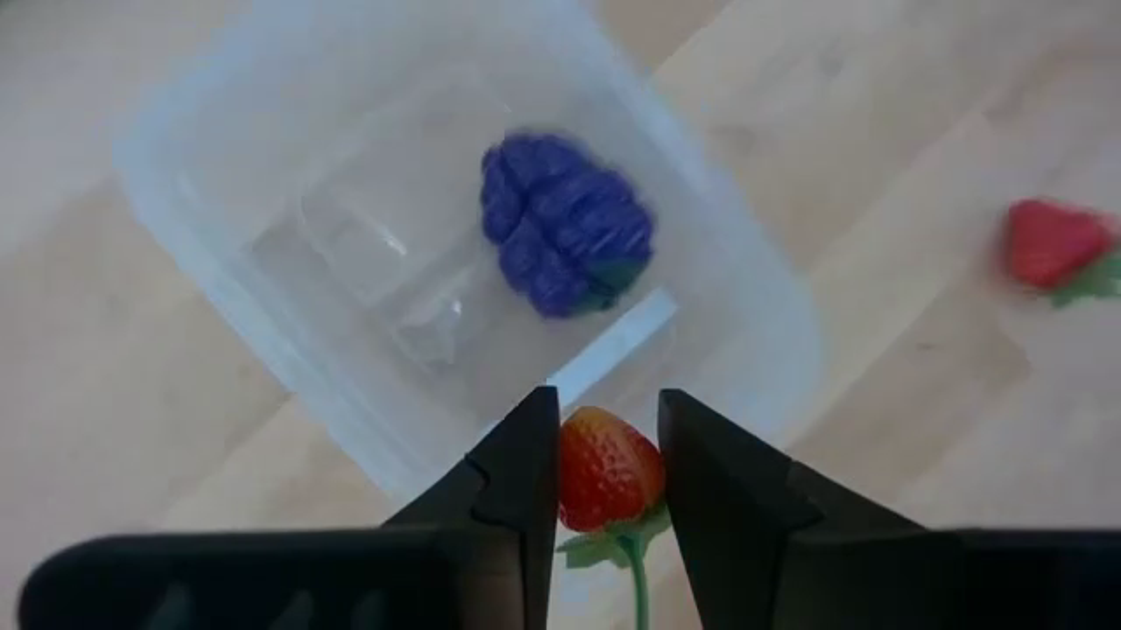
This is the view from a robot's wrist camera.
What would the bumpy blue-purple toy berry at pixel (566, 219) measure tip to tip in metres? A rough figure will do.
0.06m
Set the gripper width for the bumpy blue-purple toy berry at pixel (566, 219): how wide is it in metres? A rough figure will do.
0.04m
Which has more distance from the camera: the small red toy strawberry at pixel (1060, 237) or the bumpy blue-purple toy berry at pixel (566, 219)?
The small red toy strawberry
